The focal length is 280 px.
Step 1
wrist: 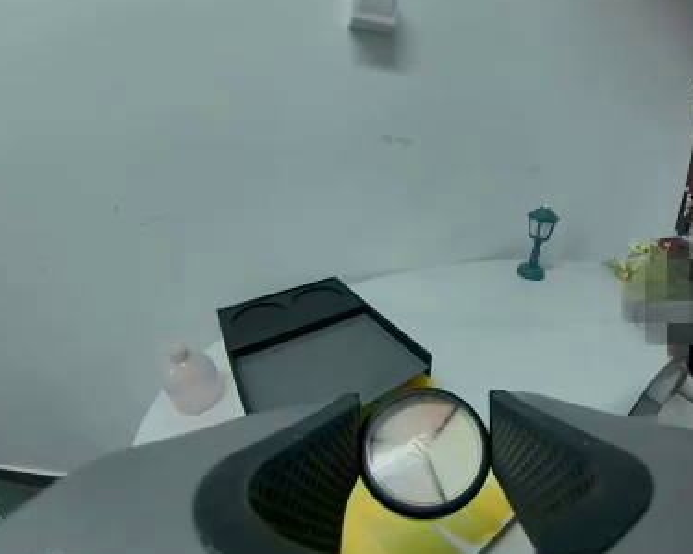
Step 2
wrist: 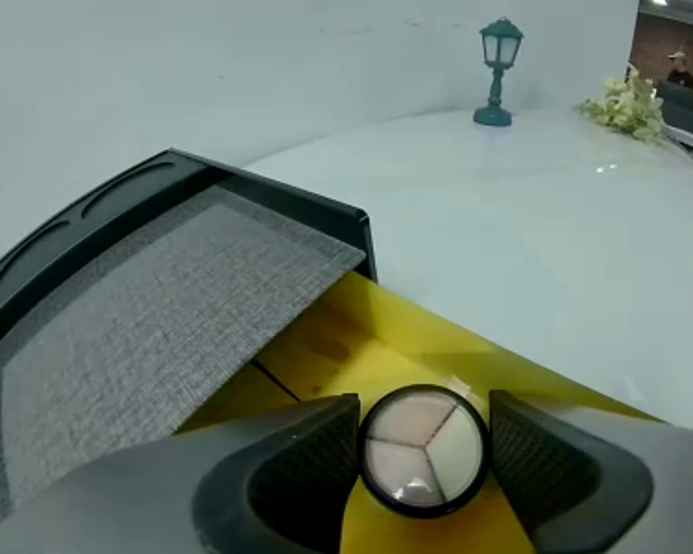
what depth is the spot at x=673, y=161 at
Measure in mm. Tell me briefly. 260 mm.
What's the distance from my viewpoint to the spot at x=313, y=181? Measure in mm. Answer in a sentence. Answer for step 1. The spot at x=313, y=181 sits about 560 mm away.
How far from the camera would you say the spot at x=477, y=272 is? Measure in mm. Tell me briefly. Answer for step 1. About 656 mm from the camera.
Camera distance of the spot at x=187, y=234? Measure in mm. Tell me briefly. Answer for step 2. Somewhere near 157 mm.
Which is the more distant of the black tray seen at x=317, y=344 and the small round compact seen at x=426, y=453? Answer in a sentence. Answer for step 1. The black tray sits farther back.
